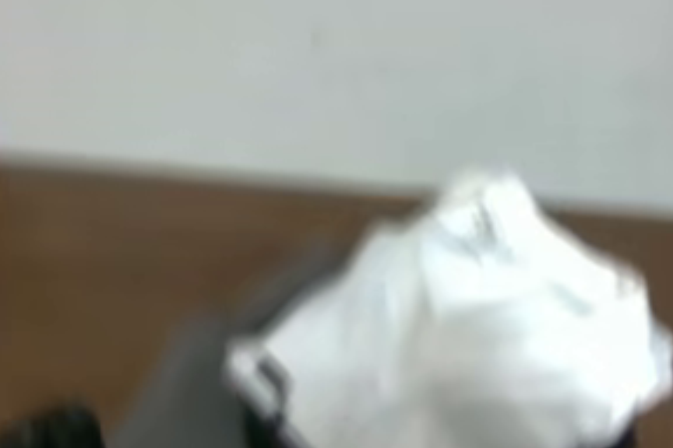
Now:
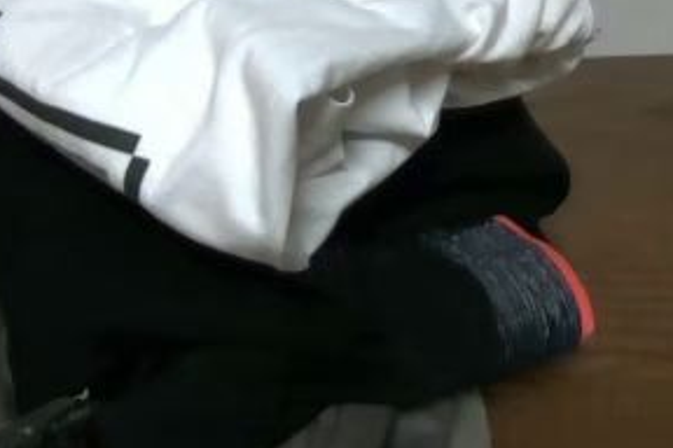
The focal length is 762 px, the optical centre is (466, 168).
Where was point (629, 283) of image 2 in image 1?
out of view
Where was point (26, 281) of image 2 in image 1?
out of view
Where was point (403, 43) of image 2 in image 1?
out of view
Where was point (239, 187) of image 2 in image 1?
out of view
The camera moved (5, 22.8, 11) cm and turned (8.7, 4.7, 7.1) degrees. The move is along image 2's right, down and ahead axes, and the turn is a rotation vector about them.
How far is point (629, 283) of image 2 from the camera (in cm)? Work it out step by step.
In image 1: out of view, so can't triangulate
Depth ≈ 38.4 cm
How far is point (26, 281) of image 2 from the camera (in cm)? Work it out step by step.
In image 1: out of view, so can't triangulate
Depth ≈ 23.8 cm
